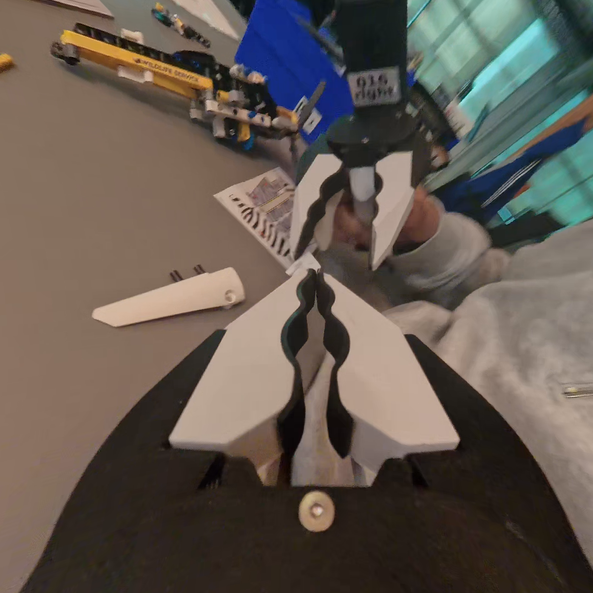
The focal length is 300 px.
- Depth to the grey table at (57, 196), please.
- 7.2 inches
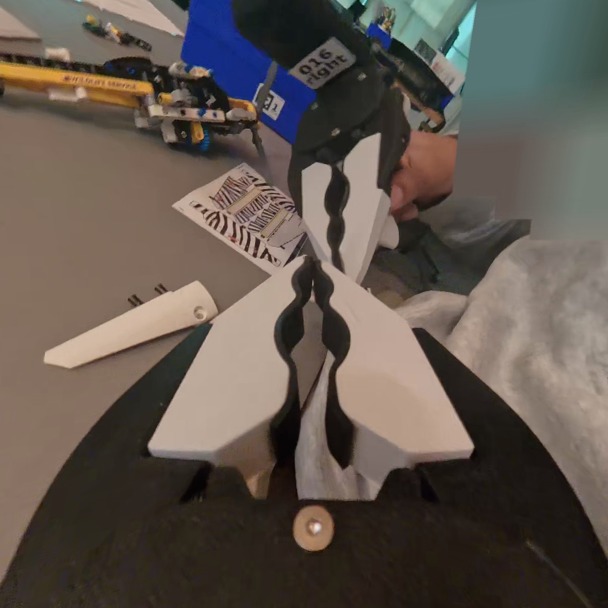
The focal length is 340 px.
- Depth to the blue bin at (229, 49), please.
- 17.7 inches
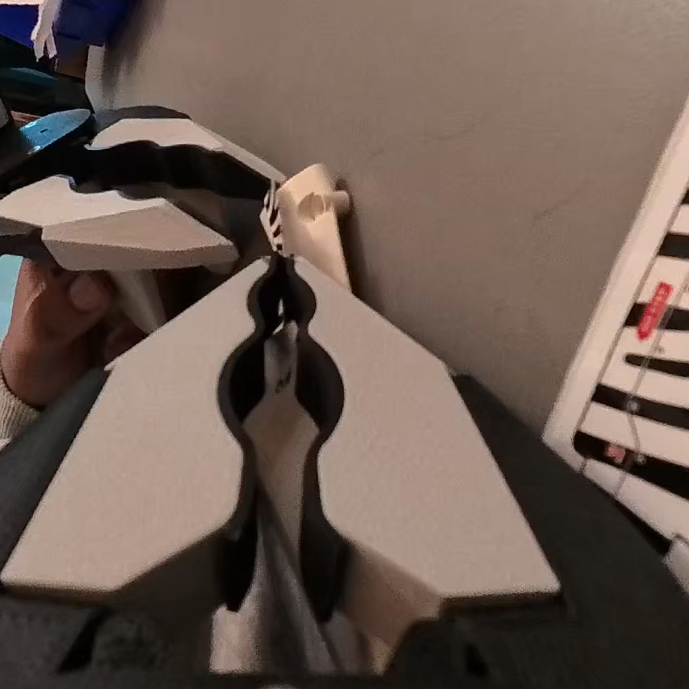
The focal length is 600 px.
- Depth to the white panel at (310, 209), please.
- 6.2 inches
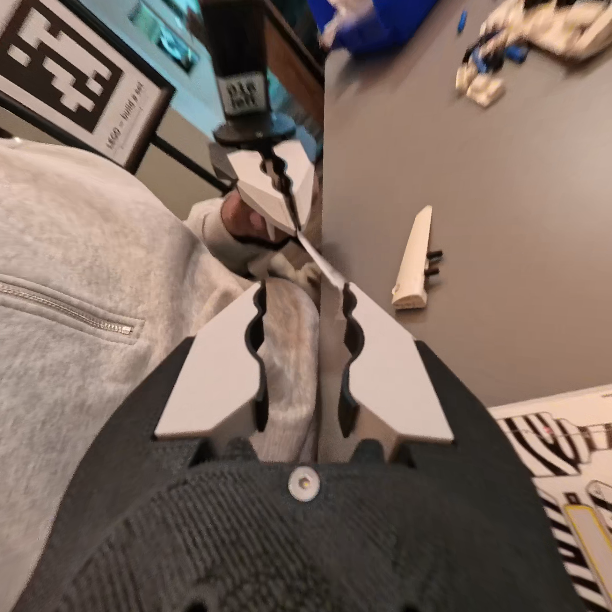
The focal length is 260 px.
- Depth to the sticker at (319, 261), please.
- 6.4 inches
